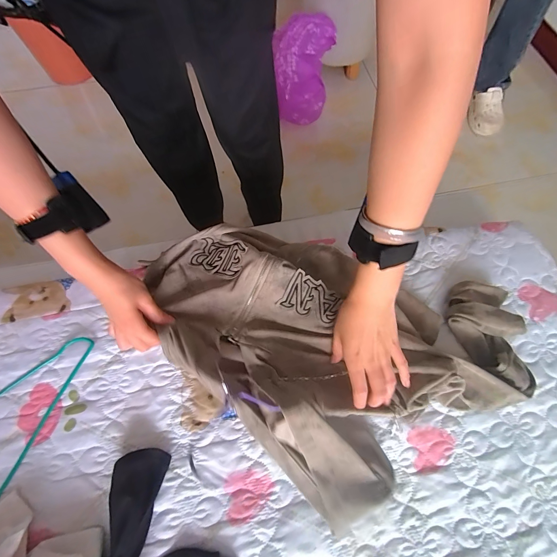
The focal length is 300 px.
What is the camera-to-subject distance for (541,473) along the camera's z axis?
410mm

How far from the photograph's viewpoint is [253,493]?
1.247 ft

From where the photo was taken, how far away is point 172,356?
14.58 inches

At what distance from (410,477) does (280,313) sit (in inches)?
10.61

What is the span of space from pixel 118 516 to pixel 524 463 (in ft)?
1.681

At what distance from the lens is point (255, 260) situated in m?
0.421

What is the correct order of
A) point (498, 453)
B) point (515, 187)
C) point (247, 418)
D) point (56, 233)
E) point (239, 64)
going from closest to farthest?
point (56, 233), point (247, 418), point (498, 453), point (239, 64), point (515, 187)

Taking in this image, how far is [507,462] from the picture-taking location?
407mm

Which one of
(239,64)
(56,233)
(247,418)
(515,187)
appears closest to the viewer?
(56,233)

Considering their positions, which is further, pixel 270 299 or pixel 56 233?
pixel 270 299

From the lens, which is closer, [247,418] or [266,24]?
[247,418]

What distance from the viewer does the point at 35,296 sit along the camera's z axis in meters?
0.464

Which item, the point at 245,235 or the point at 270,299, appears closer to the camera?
the point at 270,299

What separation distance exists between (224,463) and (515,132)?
1.612 m

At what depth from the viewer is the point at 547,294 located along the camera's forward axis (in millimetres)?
497

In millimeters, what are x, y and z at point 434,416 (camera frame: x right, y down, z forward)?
(213, 190, 422)

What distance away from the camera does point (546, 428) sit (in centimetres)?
42.8

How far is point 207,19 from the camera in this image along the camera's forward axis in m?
0.399

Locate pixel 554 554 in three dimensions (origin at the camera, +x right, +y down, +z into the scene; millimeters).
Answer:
(335, 336, 378)

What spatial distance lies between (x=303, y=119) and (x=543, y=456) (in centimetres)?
114.0

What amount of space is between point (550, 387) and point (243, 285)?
465 millimetres

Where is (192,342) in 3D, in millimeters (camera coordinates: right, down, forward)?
(-108, 79, 373)

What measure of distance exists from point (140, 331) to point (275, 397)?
0.586ft
